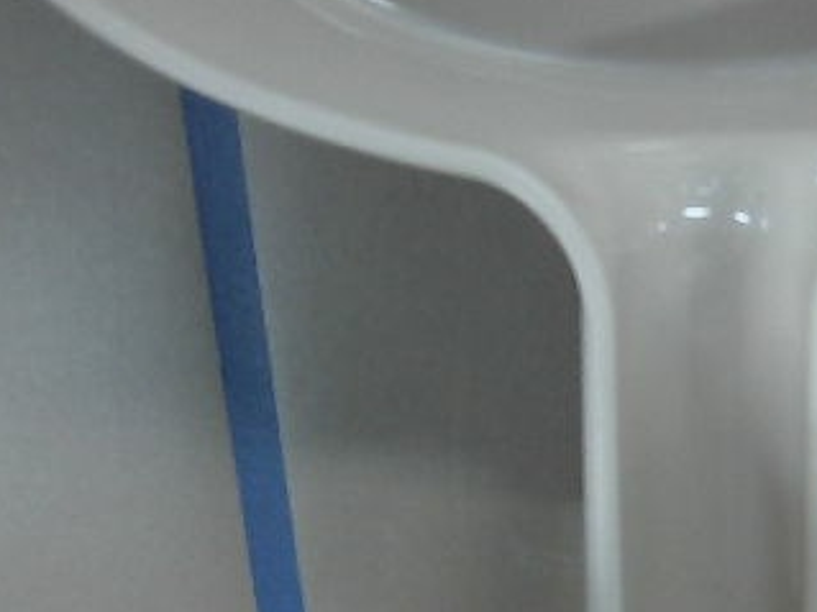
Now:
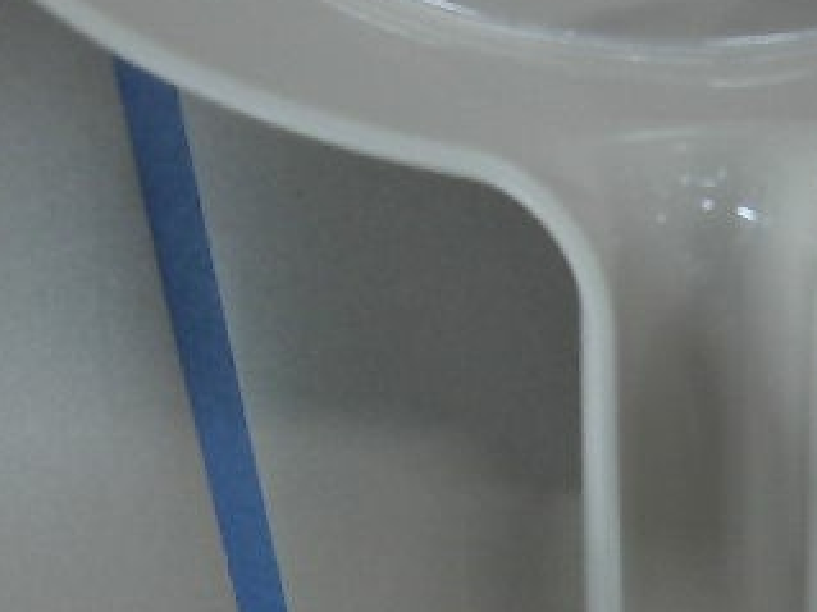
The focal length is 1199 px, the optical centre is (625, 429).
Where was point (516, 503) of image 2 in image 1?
[517, 317]
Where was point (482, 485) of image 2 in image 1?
[484, 297]
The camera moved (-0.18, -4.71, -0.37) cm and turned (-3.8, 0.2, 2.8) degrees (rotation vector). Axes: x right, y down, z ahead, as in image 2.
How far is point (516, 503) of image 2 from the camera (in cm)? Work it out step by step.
Same point in image 1: (517, 317)
Lens distortion: small
Corrected for the turn = (517, 317) rotated by (3.8, -0.2, -2.8) degrees = (505, 242)
Disparity in y = 242 − 503 = -261 px
Pixels from centre = 242 − 429 = -187 px
Depth = (focal length × move down − pixels from centre × move ahead) / disparity = (1199 × (-4.71) − (-187) × (-0.37)) / (-261) = (-5647.29 − 69.19) / (-261) = -5716.48 / (-261) = 21.9 cm
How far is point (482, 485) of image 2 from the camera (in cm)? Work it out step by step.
Same point in image 1: (484, 297)
Lens distortion: small
Corrected for the turn = (484, 297) rotated by (3.8, -0.2, -2.8) degrees = (470, 223)
Disparity in y = 223 − 485 = -262 px
Pixels from centre = 223 − 429 = -206 px
Depth = (focal length × move down − pixels from centre × move ahead) / disparity = (1199 × (-4.71) − (-206) × (-0.37)) / (-262) = (-5647.29 − 76.22) / (-262) = -5723.51 / (-262) = 21.8 cm
